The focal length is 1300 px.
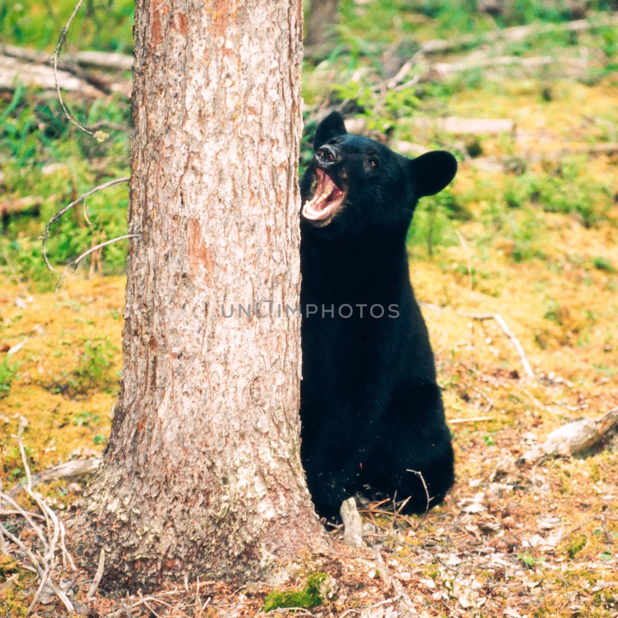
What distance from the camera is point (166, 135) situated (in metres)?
4.71

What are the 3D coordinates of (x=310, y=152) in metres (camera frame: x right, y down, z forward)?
(0.01, -1.32, 10.98)

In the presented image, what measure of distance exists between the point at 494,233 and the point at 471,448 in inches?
186

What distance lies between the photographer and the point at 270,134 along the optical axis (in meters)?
4.86

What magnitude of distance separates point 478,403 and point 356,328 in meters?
2.41

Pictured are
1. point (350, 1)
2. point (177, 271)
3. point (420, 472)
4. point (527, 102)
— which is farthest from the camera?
point (350, 1)

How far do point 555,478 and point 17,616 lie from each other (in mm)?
3508

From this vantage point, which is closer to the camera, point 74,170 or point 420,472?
point 420,472

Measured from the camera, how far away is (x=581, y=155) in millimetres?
14305

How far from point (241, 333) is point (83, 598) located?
1210 millimetres

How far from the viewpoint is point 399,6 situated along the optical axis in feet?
76.3

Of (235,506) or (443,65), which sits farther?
(443,65)

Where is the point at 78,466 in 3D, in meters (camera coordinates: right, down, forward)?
(-1.24, 0.84, 7.01)

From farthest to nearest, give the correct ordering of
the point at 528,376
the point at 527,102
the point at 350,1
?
1. the point at 350,1
2. the point at 527,102
3. the point at 528,376

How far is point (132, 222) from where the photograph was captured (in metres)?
5.01

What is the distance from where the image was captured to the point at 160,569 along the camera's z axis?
5.16 meters

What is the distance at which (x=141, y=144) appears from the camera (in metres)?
4.84

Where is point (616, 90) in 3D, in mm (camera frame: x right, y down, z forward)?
(4278, -3036, 18156)

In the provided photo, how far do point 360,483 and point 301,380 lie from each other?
138 centimetres

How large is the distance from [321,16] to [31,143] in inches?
315

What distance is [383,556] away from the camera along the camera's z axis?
6.00 meters

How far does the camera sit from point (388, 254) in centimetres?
743

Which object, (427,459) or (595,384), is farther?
(595,384)
